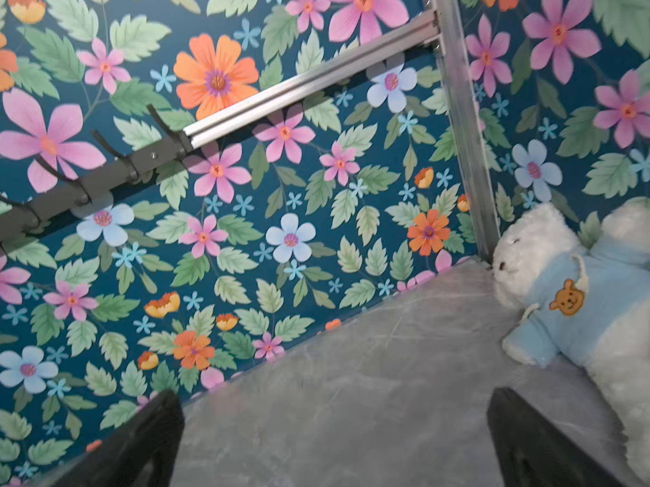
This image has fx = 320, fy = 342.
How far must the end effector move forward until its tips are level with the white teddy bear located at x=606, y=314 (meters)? Approx. 0.199 m
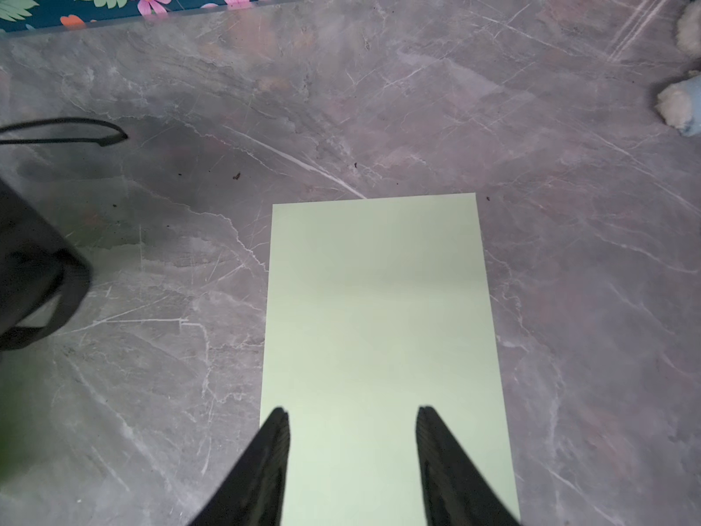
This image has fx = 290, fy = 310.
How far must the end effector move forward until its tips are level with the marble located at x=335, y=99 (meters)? Approx. 0.320 m
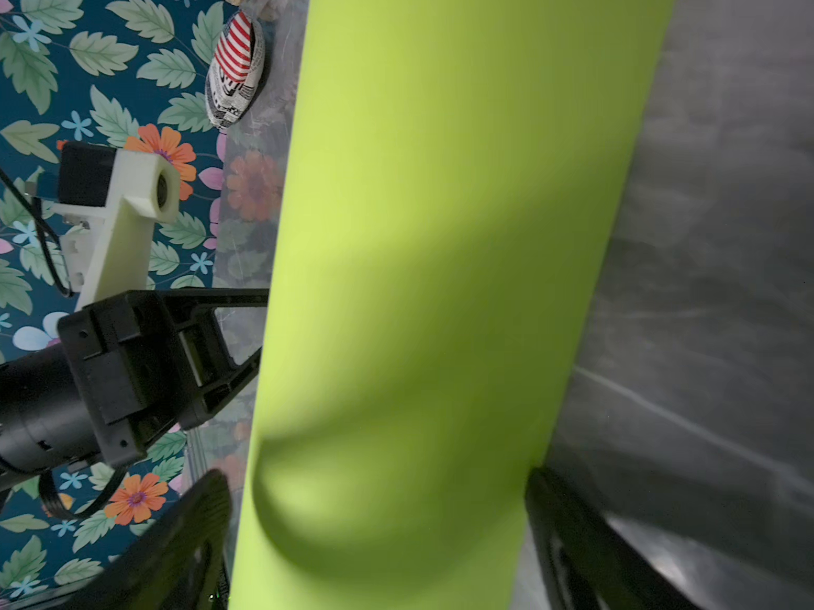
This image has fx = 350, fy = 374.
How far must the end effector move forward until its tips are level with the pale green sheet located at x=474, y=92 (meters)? Approx. 0.008 m
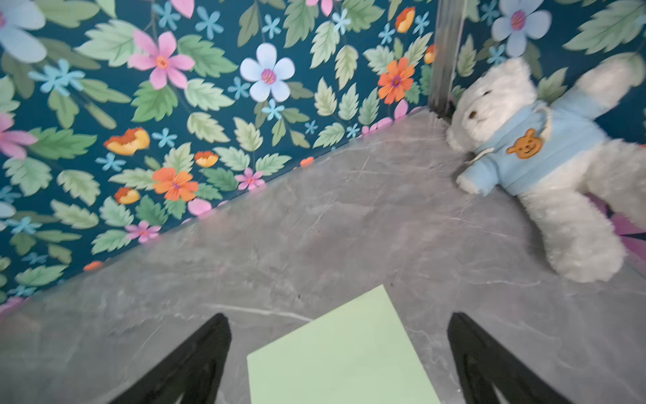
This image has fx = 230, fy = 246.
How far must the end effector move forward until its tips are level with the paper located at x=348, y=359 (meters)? Approx. 0.109 m
